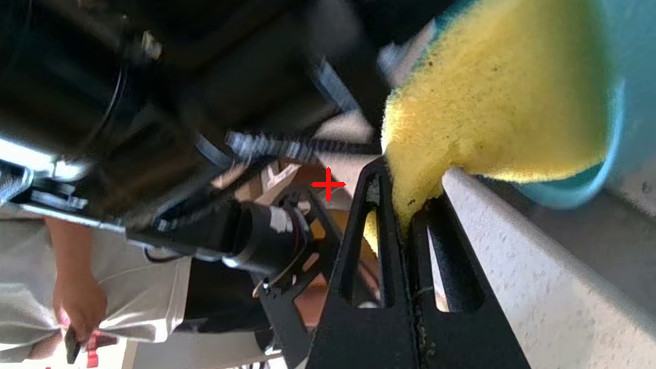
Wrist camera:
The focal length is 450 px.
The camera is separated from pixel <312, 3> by 171 mm.
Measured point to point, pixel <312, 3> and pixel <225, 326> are 1145 mm apart.
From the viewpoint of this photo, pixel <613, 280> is 294 mm away.
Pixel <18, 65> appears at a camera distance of 154 mm.
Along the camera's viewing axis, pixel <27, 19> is 152 mm out.
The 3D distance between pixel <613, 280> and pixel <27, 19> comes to 347 mm.
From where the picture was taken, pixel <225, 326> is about 1194 mm away.
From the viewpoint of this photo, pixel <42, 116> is 166 mm away.
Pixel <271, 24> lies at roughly 175 mm from the camera.
